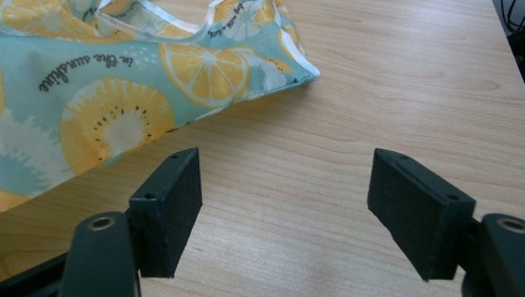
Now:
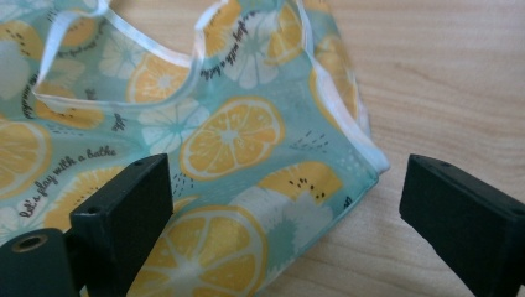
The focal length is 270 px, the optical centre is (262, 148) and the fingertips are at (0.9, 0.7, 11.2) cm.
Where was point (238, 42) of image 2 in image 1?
[236, 14]
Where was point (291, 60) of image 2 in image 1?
[268, 24]
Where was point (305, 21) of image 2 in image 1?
[277, 12]
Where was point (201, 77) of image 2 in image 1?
[207, 35]
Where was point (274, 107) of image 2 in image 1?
[254, 50]
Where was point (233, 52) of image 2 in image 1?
[232, 20]
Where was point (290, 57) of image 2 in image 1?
[268, 22]
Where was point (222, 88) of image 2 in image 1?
[221, 42]
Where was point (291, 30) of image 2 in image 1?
[269, 10]
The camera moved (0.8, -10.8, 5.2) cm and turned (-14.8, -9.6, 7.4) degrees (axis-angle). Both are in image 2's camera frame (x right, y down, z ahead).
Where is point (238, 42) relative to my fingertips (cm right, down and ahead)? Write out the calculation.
Same point in image 1: (236, 14)
Lens distortion: small
With the camera's turn undone = (236, 14) rotated by (14.8, 9.6, -7.4) degrees = (256, -84)
Disparity in y = -84 − 42 = -126 px
Pixels from centre = -84 − 148 = -232 px
Depth = (focal length × move down − pixels from centre × move ahead) / disparity = (270 × (-10.8) − (-232) × 5.2) / (-126) = (-2916 − (-1206.4)) / (-126) = -1709.6 / (-126) = 13.6 cm
Right of the camera = (x − centre x) × depth / focal length = (238 − 262) × 13.6 / 270 = -1.2 cm
Down from the camera = (y − centre y) × depth / focal length = (42 − 148) × 13.6 / 270 = -5.3 cm
From the fingertips = (right, down, depth) − fingertips = (-1.2, -5.3, 13.6) − (0.9, 0.7, 11.2) = (-2.1, -6.0, 2.4) cm
Between the fingers? no
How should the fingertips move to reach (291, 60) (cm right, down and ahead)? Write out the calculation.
Same point in image 1: (268, 24)
Lens distortion: small
With the camera's turn undone = (268, 24) rotated by (14.8, 9.6, -7.4) degrees = (295, -80)
Disparity in y = -80 − 60 = -140 px
Pixels from centre = -80 − 148 = -228 px
Depth = (focal length × move down − pixels from centre × move ahead) / disparity = (270 × (-10.8) − (-228) × 5.2) / (-140) = (-2916 − (-1185.6)) / (-140) = -1730.4 / (-140) = 12.4 cm
Right of the camera = (x − centre x) × depth / focal length = (291 − 262) × 12.4 / 270 = 1.3 cm
Down from the camera = (y − centre y) × depth / focal length = (60 − 148) × 12.4 / 270 = -4.0 cm
From the fingertips = (right, down, depth) − fingertips = (1.3, -4.0, 12.4) − (0.9, 0.7, 11.2) = (0.4, -4.7, 1.2) cm
Between the fingers? no
